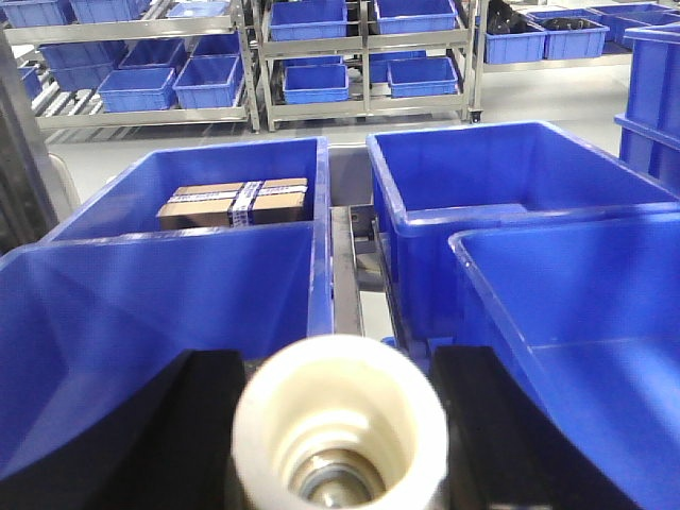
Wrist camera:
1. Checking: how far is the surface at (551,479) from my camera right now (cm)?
~7.0 cm.
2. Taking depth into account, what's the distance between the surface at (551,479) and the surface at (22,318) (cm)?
~62.4 cm.
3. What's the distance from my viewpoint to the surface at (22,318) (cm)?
~57.7 cm.
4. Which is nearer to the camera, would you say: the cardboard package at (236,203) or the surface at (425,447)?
The surface at (425,447).
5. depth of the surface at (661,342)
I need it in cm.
~58.3 cm.
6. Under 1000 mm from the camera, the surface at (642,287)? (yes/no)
Yes.
